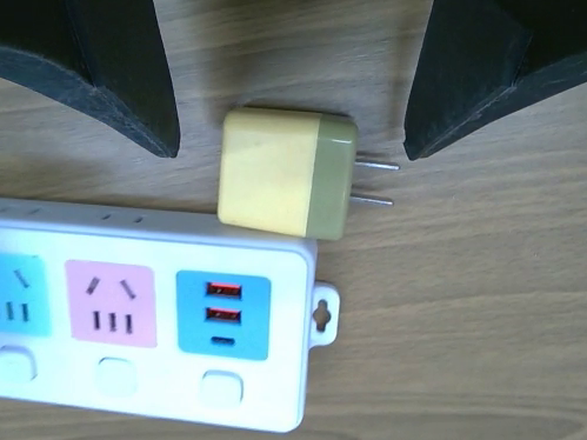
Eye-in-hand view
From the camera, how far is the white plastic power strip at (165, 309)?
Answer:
6.5 inches
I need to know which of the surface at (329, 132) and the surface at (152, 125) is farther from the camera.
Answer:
the surface at (329, 132)
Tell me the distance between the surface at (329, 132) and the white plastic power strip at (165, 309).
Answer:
3.4 inches
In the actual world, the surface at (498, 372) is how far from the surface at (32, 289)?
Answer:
7.4 inches
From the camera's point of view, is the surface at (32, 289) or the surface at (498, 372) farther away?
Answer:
the surface at (498, 372)
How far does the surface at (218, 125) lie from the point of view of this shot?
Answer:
6.8 inches
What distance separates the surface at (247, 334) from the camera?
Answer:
6.5 inches
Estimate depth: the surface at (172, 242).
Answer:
6.3 inches
